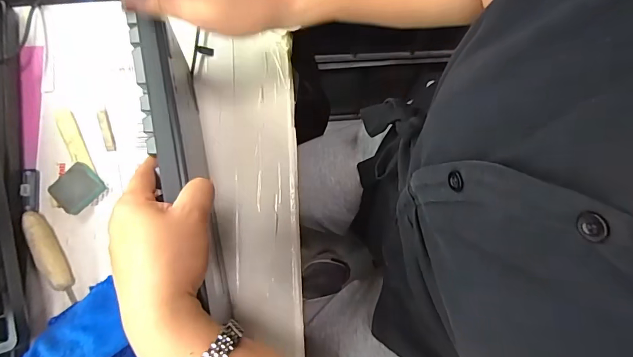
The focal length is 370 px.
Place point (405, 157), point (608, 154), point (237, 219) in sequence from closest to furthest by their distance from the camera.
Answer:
point (608, 154)
point (405, 157)
point (237, 219)

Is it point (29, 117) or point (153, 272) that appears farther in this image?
point (29, 117)

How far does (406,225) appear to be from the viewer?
0.324 m

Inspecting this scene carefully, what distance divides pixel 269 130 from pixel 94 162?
0.209 m

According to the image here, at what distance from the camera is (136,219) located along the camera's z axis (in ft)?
0.829

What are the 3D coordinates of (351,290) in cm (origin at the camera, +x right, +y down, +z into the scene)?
(5.0, 16.2, 53.4)

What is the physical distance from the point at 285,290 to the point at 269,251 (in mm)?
46

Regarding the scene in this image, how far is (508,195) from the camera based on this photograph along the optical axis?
18.2 centimetres

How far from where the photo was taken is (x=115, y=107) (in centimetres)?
44.8

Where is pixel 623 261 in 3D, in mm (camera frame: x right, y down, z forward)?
(119, 32, 142)

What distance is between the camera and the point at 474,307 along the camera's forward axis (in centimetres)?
21.5

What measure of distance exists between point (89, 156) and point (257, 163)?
0.651 feet

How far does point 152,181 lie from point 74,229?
0.202 meters

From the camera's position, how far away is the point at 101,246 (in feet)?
1.348

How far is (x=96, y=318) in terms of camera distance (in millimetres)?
370

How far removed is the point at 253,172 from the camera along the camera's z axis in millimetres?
437

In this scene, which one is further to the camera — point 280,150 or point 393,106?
point 280,150

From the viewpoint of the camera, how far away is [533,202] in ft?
0.566

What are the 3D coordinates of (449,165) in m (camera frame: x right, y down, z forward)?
(0.081, -0.008, 0.224)

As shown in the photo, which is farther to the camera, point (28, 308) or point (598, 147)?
point (28, 308)

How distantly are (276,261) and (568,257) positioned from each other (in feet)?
0.992

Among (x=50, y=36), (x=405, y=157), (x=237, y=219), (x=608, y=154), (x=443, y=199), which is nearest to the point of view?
(x=608, y=154)

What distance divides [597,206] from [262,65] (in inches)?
15.18
